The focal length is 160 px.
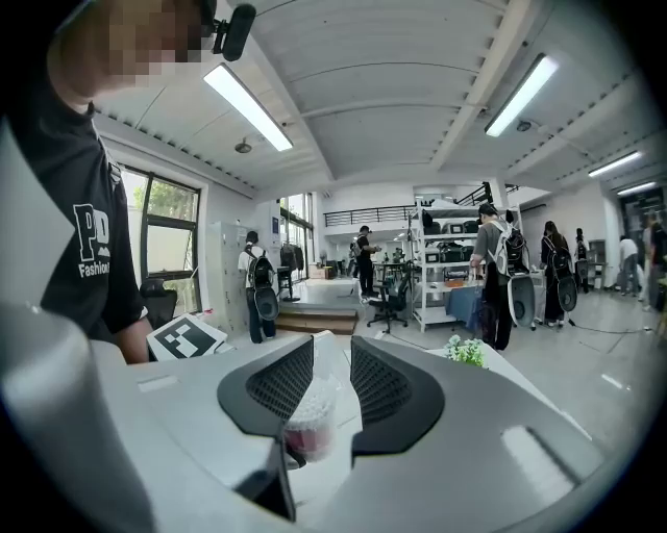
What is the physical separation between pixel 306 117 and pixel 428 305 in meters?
3.463

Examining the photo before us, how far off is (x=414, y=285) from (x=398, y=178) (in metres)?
1.953

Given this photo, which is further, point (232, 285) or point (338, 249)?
point (338, 249)

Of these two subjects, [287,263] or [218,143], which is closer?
[218,143]

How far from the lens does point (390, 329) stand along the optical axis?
2.293 meters

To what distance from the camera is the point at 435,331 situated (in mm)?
1993

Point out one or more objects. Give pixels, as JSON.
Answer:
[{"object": "tub", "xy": [310, 433]}]

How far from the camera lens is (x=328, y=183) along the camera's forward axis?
2834 mm

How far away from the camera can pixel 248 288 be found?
6.607 feet

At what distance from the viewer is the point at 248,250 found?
2.178 meters

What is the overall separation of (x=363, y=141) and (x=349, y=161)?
0.548 metres

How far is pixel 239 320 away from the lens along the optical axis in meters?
2.215

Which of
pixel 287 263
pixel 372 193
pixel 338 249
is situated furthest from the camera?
pixel 338 249

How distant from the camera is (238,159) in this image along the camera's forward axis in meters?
2.043

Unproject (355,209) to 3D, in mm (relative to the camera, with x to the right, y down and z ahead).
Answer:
(656, -1636, 4980)

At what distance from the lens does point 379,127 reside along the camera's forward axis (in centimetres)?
166.7

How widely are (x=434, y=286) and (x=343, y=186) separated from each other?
7.918ft

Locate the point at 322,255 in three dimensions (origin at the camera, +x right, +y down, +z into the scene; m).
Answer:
(-0.448, -0.132, 5.206)
